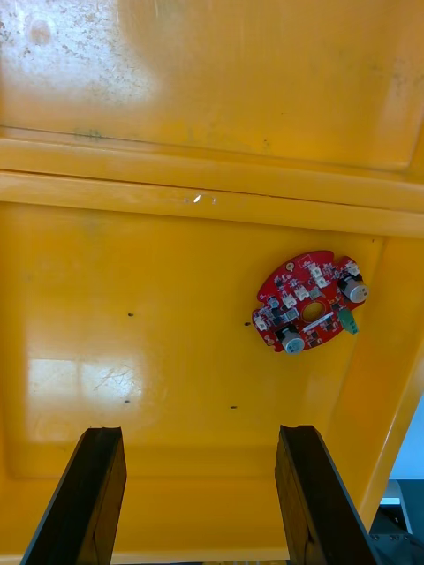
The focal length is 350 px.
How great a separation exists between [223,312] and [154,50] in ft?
0.618

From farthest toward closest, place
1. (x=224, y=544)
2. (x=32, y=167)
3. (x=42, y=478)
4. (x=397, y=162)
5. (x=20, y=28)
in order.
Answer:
(x=42, y=478) → (x=224, y=544) → (x=397, y=162) → (x=20, y=28) → (x=32, y=167)

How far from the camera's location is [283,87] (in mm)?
228

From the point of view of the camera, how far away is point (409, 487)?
64.7 centimetres

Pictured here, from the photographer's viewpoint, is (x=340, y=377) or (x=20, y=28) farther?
(x=340, y=377)

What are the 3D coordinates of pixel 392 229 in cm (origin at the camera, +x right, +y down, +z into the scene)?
(10.9, -2.6, 19.9)

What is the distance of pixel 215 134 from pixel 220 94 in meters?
0.025

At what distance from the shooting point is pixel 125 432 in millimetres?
316

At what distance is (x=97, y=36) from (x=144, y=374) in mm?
247

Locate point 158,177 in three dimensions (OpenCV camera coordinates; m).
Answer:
(-0.023, -0.049, 0.179)

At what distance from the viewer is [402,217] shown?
19.7 cm

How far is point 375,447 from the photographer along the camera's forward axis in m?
0.269

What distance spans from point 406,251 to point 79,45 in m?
0.258

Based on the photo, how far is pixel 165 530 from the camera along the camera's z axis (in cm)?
30.0

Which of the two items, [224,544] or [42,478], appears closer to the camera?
[224,544]

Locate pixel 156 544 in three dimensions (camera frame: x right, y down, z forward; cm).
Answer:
(-3.9, 22.8, 28.9)

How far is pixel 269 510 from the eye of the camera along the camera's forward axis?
32.6 centimetres

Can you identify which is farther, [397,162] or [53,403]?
[53,403]

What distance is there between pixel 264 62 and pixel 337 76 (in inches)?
1.99

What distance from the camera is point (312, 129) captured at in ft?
0.782

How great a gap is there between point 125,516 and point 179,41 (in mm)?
376

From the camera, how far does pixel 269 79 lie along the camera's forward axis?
0.740ft

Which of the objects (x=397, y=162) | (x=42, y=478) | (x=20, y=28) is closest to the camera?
(x=20, y=28)
